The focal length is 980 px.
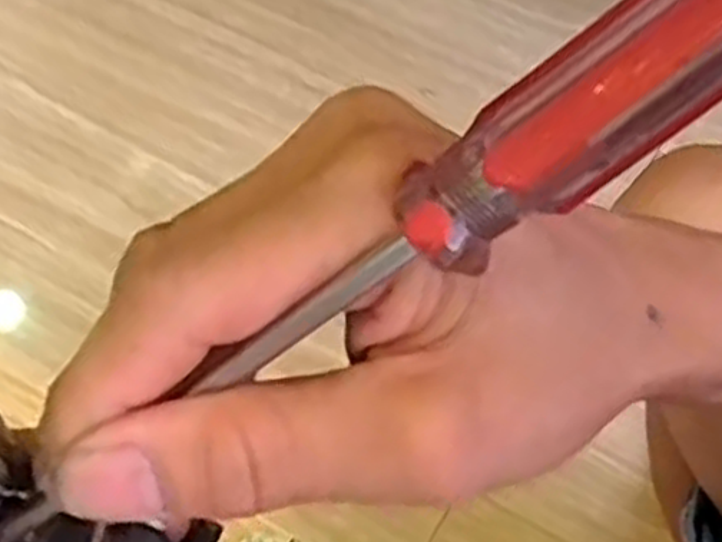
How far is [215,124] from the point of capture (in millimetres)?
993

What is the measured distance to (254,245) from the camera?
17.4 cm

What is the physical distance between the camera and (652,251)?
21.8 centimetres

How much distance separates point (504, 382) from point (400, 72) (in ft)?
2.825

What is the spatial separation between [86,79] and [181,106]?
0.337ft

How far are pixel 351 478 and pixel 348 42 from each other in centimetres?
90.7

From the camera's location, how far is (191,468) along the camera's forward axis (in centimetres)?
18.0

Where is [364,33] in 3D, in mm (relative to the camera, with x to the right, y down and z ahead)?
(5, -255, 1047)

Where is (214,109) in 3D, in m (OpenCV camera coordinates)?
(-0.143, -0.163, 1.008)

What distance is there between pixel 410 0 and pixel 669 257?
88.7cm

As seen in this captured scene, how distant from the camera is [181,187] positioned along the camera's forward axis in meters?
0.959

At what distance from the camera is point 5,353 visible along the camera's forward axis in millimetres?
892

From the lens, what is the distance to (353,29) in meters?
1.053

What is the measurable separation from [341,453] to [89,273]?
0.785 m

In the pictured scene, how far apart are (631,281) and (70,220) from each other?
2.675 feet

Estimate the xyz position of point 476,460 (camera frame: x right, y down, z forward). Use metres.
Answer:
(0.021, 0.034, 0.178)

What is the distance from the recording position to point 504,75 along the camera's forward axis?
3.238 feet

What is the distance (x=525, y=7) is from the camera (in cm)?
103.6
